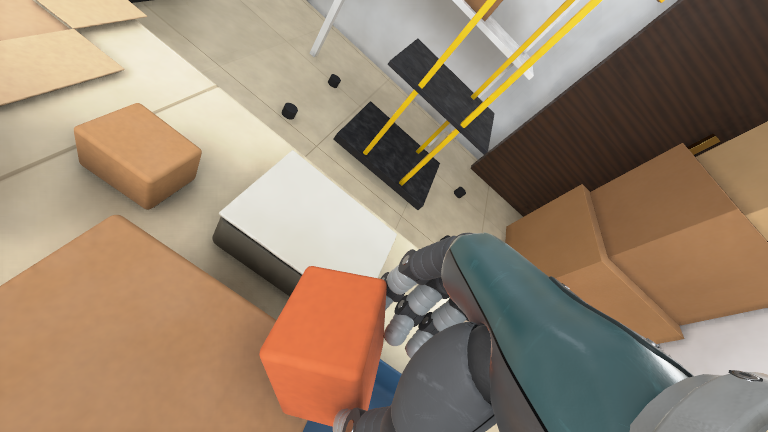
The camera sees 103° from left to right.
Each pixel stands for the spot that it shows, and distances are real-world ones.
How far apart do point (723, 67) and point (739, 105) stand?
0.262 meters

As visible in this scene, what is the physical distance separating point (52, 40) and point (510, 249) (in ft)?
1.536

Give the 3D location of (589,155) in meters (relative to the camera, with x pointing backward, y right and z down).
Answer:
(-2.179, 1.460, -0.430)

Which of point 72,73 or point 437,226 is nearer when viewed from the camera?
point 72,73

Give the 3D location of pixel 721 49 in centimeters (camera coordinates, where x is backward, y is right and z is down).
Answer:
(-163.4, 179.9, -88.7)

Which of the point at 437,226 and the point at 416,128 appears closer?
the point at 437,226

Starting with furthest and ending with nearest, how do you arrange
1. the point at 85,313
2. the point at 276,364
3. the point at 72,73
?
the point at 72,73, the point at 85,313, the point at 276,364

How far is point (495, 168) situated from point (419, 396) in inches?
101.46

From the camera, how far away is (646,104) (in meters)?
1.888

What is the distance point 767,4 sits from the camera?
1.488 metres

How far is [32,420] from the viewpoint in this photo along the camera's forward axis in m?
0.137

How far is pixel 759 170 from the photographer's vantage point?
4.310 feet

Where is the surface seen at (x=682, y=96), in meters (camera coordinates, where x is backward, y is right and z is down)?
(-1.808, 1.760, -0.705)

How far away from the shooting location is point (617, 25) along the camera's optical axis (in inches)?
74.04

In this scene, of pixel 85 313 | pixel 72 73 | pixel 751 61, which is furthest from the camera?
pixel 751 61

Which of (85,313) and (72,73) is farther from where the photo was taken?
(72,73)

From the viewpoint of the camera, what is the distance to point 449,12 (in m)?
2.121

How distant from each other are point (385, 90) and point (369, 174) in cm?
96.3

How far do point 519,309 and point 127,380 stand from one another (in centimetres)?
19.7

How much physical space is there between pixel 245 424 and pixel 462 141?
2712mm

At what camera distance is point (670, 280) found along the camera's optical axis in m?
1.528

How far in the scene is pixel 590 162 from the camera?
7.237ft

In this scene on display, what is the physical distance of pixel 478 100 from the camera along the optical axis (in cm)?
171.8
